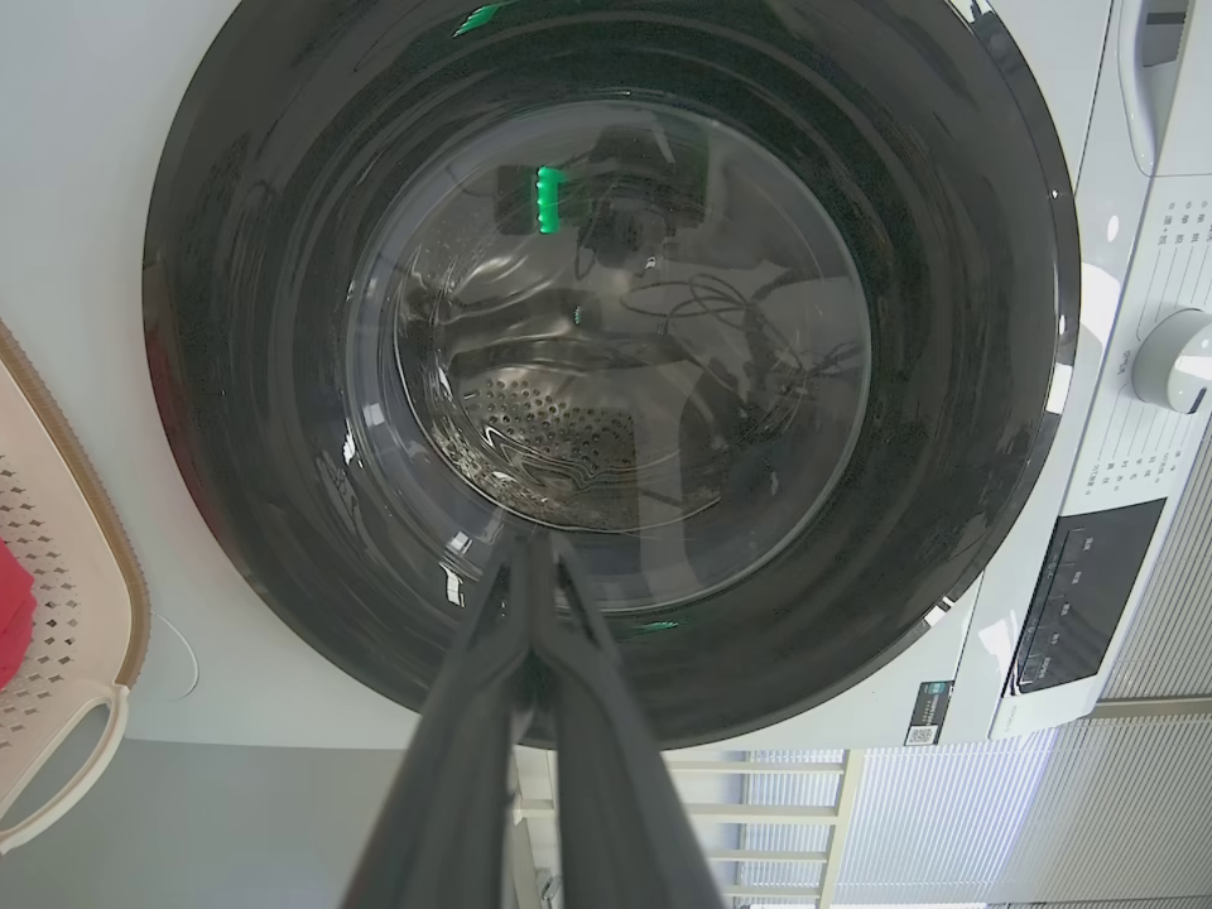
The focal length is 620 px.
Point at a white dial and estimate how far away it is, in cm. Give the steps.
Location: (1192, 351)
Edge pixels: (1175, 409), (1203, 312)
Size in pixels = sqrt((1203 - 1175)^2 + (409 - 312)^2) = 101 px
Actual size: about 4.9 cm
Depth = focal length * actual size / size in pixels = 620 * 4.9 / 101 = 30.1 cm
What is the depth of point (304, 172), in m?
0.278
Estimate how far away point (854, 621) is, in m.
0.355
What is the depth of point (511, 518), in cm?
41.3
